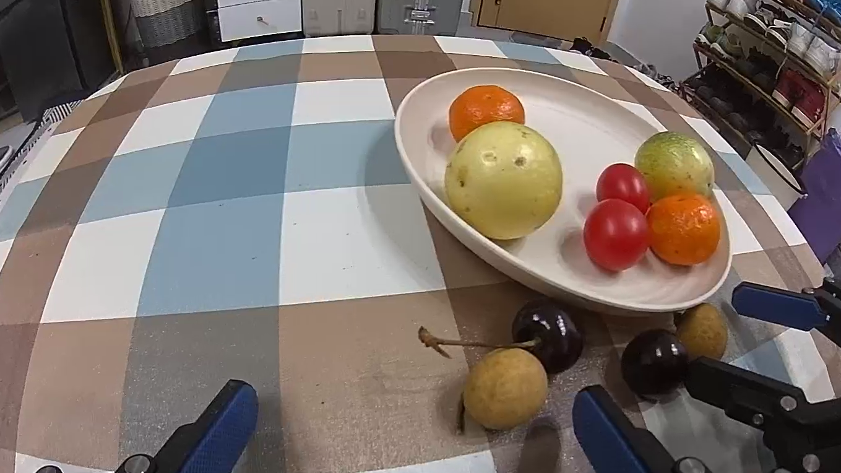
Operator: If the camera pans right, will the plate located at [595, 130] drift toward the middle of the frame?
[1] no
[2] yes
Robot: [2] yes
Operator: Would it be incorrect to say the tan fruit located at [505, 390] sits farther from the lens than the orange located at [478, 106]?
[1] no
[2] yes
Robot: [2] yes
Operator: With one ping from a sonar on the camera, would it pick up the echo off the orange located at [478, 106] before the one off the tan fruit located at [505, 390]?
[1] no
[2] yes
Robot: [1] no
